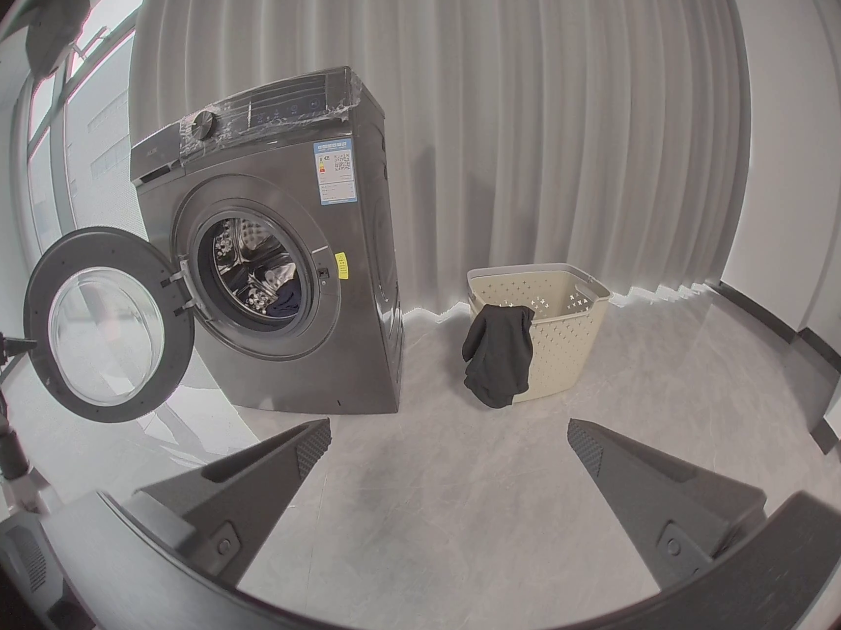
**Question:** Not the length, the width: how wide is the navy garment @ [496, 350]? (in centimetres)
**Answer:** 17.2

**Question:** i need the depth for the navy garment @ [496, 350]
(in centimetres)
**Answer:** 56.2

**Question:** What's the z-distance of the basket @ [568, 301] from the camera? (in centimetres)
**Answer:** 81.9

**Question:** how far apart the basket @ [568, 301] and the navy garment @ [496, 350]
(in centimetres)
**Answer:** 41.4

